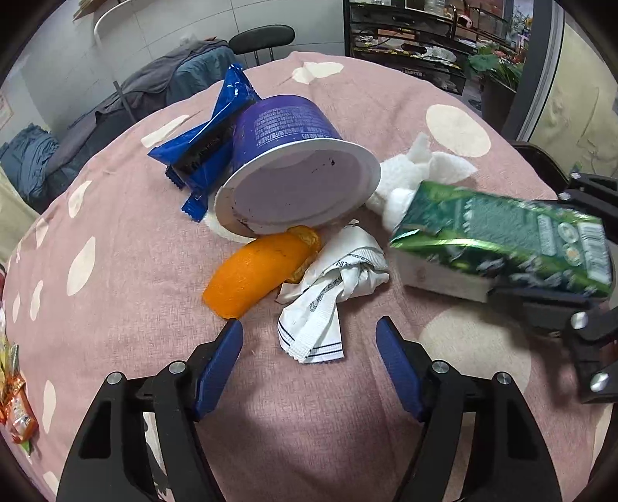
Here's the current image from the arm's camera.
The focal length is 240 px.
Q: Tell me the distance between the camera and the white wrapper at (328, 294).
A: 124 mm
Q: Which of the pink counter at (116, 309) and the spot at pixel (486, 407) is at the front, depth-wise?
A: the spot at pixel (486, 407)
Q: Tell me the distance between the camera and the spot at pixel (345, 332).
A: 124 mm
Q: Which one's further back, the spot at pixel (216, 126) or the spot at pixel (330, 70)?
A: the spot at pixel (330, 70)
